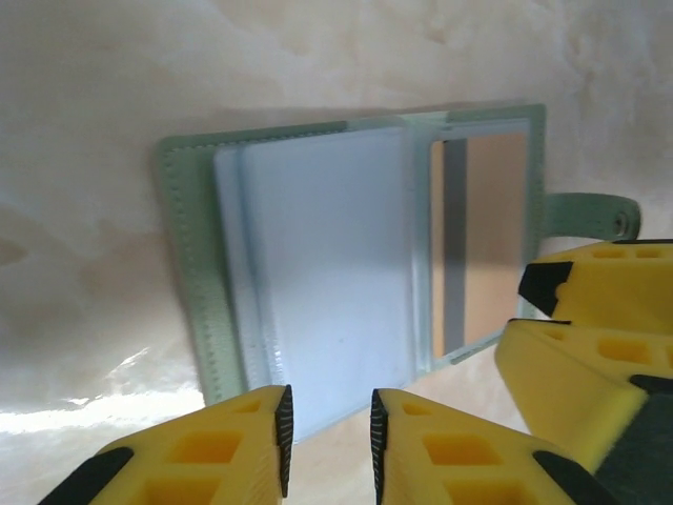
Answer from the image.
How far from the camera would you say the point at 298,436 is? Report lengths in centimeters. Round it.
Roughly 14cm from the viewpoint.

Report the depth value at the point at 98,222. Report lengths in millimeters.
It's 101mm away.

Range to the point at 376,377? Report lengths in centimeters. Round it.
15cm from the camera.

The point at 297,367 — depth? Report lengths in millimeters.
Close to 135mm.

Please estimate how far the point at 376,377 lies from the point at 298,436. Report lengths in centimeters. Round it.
The distance is about 4cm.

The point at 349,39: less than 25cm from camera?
Yes.

